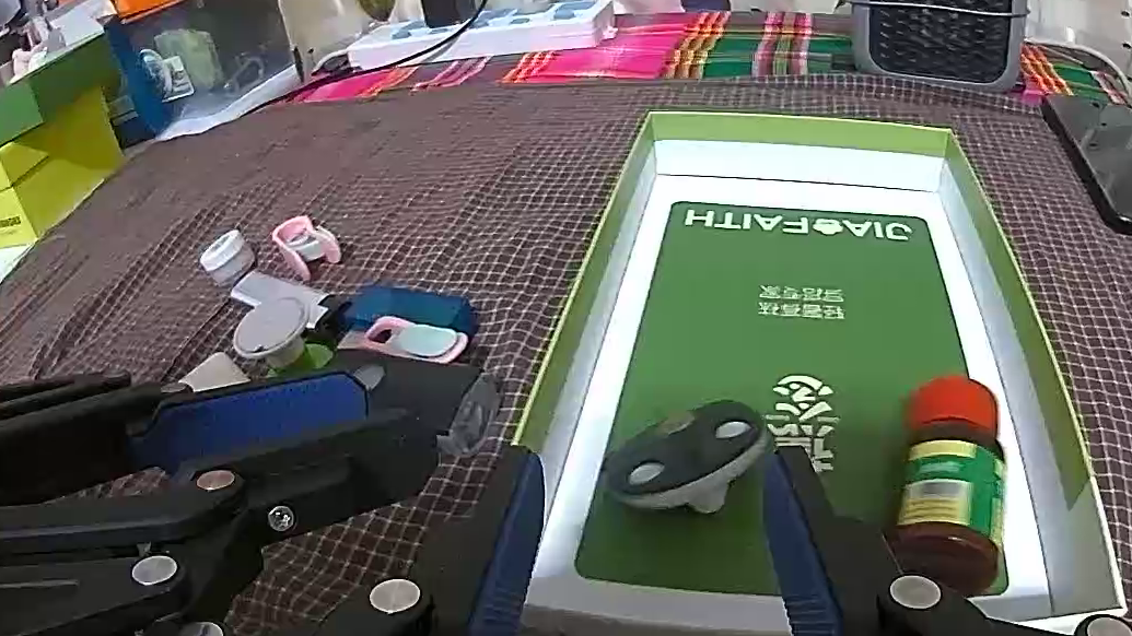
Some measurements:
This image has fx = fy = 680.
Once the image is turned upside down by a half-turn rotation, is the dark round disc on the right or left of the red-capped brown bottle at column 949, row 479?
Right.
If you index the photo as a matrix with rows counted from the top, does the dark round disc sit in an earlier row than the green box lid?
No.
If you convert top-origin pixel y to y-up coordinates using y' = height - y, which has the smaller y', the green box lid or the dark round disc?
The dark round disc.
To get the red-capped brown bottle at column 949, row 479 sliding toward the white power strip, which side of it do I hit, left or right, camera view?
Right.
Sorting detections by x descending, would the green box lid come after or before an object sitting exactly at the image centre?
Before.
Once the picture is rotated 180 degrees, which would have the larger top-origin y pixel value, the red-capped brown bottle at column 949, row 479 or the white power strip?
The white power strip.
